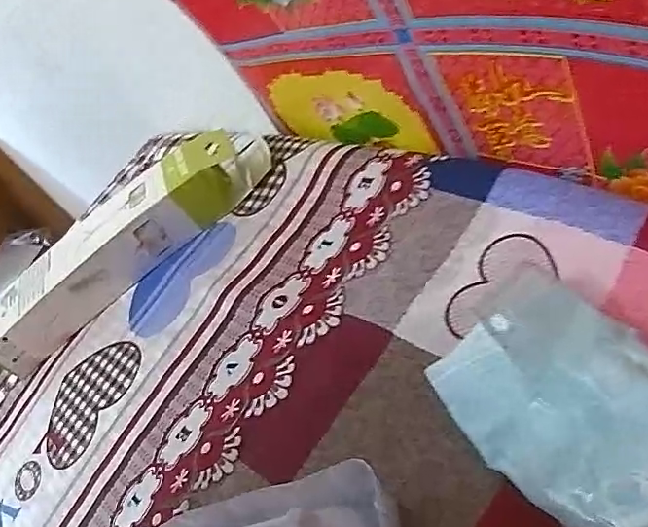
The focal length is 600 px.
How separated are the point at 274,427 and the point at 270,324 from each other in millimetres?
58

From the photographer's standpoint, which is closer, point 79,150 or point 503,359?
point 503,359

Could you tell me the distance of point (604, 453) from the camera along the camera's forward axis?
0.152 m

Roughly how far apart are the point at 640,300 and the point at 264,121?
0.930 ft

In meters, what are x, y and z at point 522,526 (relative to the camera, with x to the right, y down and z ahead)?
(0.063, 0.080, 0.167)

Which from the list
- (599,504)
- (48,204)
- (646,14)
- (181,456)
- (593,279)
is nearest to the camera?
(599,504)

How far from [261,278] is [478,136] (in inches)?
5.17

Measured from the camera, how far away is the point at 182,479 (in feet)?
0.816

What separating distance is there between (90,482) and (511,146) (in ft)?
0.876

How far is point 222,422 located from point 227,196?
6.20 inches

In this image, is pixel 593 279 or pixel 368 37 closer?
pixel 593 279

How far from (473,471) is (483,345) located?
0.043 metres

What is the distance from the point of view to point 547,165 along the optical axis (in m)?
0.268

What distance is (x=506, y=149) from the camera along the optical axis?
0.279m

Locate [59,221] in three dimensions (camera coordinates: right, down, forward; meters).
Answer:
(-0.604, -0.126, 1.298)

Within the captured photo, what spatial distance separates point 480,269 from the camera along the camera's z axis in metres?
0.247

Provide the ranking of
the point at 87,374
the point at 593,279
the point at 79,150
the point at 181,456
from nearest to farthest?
the point at 593,279 → the point at 181,456 → the point at 87,374 → the point at 79,150

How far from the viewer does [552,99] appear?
0.232 m

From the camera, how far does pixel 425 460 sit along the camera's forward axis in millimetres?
200

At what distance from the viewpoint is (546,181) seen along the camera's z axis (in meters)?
0.261

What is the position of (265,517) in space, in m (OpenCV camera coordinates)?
(-0.020, 0.083, 0.184)

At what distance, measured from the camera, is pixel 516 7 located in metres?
0.205

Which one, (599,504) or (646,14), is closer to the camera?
(599,504)
